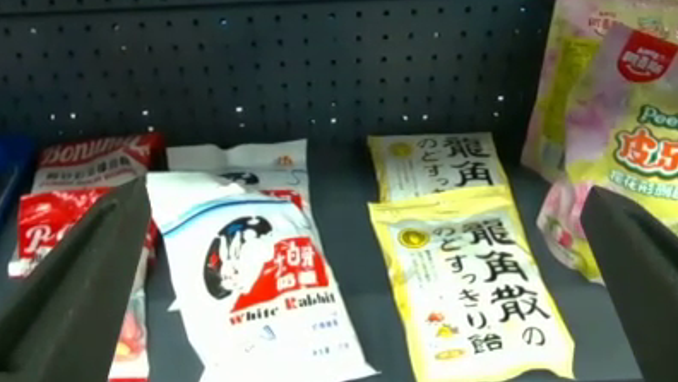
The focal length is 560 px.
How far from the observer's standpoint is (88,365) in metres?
0.09

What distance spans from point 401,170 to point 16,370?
485 millimetres

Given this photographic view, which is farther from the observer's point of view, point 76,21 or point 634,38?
point 76,21

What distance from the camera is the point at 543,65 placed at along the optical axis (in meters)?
0.51

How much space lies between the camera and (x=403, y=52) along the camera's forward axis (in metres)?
0.53

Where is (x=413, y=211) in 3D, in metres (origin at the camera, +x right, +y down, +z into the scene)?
(0.067, 0.019, 0.509)

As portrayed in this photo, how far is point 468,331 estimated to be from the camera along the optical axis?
419mm

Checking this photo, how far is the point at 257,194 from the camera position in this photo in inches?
17.91

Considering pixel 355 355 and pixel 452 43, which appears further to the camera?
pixel 452 43

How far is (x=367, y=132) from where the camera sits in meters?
0.59

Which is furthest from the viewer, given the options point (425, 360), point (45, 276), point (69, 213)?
point (69, 213)

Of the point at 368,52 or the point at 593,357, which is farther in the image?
the point at 368,52

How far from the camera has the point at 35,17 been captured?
1.606 ft

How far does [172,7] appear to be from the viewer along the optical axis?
19.44 inches

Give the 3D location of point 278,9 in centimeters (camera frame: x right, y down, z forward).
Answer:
(-5.3, -15.7, 49.8)

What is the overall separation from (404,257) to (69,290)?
0.39 m

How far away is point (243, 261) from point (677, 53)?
34.7 cm

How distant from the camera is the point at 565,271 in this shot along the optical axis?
1.595 feet

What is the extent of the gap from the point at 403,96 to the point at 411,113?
23 millimetres

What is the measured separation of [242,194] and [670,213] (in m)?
0.32

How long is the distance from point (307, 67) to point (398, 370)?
289 mm

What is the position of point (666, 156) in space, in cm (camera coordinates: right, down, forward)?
(23.1, -2.4, 40.1)

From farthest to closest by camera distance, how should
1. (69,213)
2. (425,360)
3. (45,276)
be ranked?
1. (69,213)
2. (425,360)
3. (45,276)
